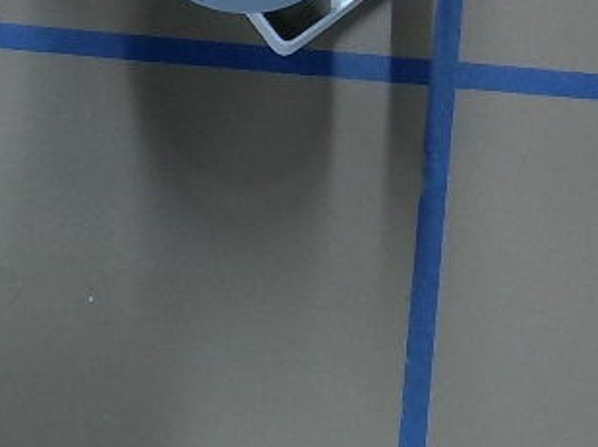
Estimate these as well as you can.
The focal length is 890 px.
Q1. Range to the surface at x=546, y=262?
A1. 0.349 metres.

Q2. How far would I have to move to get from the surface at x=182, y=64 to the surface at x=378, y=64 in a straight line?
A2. 0.074 metres.

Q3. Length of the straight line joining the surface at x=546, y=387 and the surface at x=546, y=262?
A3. 0.047 metres.

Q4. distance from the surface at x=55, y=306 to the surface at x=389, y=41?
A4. 0.162 metres.

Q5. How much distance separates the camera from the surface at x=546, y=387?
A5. 0.346 metres.

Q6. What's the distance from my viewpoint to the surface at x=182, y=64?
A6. 0.339 metres.

